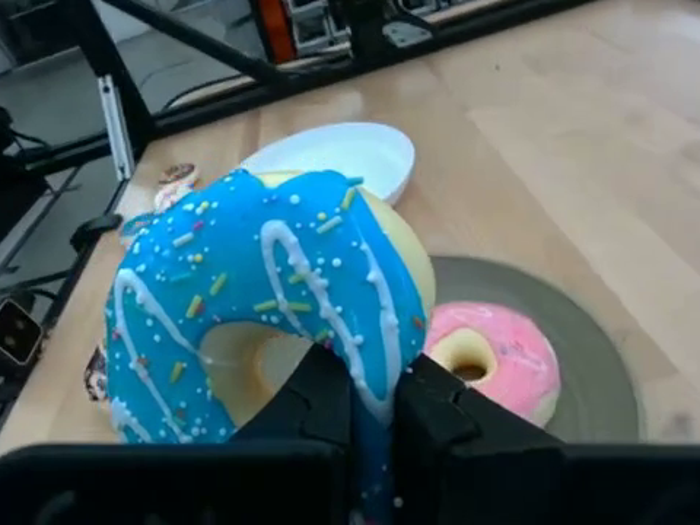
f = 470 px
pixel (x=232, y=31) or the blue donut at (x=267, y=305) farther away: pixel (x=232, y=31)
pixel (x=228, y=306) depth estimate: 91 millimeters
pixel (x=423, y=325) observed depth: 85 millimeters
pixel (x=368, y=393) observed depth: 80 millimeters
pixel (x=540, y=394) range from camera: 219 millimeters
